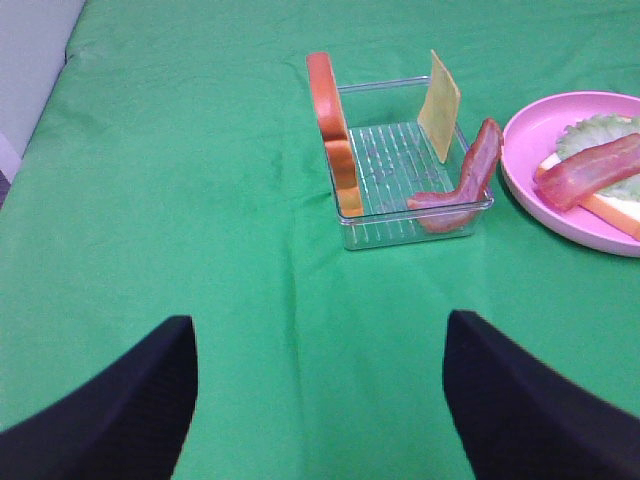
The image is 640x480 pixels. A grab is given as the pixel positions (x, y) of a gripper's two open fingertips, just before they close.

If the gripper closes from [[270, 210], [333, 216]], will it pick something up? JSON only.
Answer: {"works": false, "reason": "misses"}

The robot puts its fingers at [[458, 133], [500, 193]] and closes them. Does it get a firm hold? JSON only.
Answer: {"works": false, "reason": "off_balance"}

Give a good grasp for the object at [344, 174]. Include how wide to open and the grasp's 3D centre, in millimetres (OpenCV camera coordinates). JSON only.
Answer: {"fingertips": [[294, 98], [350, 101]], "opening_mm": 49, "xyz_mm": [4, -102, 429]}

